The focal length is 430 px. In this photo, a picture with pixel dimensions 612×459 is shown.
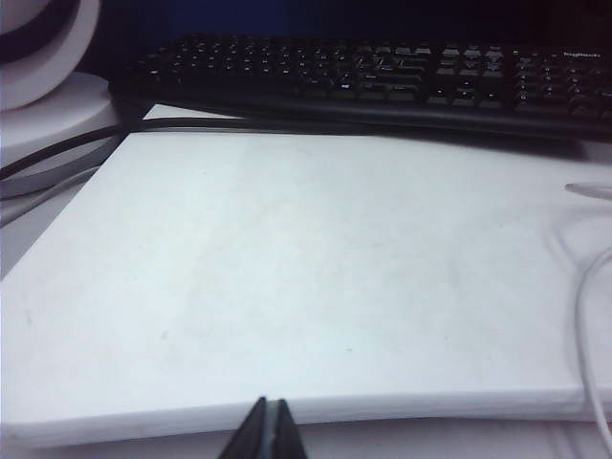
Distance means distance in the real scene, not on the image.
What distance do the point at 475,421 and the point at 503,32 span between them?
447 mm

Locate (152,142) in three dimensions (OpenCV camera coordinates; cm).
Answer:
(-12.8, -7.0, 34.5)

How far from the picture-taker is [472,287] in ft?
0.715

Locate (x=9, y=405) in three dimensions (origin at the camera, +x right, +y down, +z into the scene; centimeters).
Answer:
(-11.8, 6.8, 16.7)

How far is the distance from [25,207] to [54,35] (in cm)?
17.8

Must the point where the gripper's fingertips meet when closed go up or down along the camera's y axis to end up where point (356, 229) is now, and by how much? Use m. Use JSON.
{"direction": "up", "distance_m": 0.039}

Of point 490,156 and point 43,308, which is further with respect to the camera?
point 490,156

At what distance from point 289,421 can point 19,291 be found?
0.192 metres

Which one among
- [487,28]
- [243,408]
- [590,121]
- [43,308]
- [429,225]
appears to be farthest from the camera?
[487,28]

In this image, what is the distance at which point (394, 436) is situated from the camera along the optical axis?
178 mm

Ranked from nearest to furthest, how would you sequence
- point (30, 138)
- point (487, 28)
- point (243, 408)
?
point (243, 408) < point (30, 138) < point (487, 28)

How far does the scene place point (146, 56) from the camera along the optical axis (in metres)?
0.439

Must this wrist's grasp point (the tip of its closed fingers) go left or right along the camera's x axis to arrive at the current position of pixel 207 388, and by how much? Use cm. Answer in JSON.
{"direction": "left", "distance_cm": 3.4}

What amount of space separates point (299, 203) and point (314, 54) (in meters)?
0.209

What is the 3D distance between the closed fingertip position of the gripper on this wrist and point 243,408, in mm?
81

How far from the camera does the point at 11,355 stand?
18.6 centimetres

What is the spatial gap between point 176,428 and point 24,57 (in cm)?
40.0

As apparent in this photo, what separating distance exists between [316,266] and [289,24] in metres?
0.380

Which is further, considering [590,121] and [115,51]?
[115,51]

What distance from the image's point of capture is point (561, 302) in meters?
0.209

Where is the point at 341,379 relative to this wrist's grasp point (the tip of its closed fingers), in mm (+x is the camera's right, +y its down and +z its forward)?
(20, 23, 82)

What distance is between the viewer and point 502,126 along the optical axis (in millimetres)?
322

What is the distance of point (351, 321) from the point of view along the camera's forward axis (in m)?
0.201

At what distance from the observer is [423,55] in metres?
0.397

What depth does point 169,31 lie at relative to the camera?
0.518 m

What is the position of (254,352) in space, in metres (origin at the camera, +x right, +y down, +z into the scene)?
(-0.026, 0.053, 0.188)

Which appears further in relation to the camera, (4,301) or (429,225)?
(429,225)
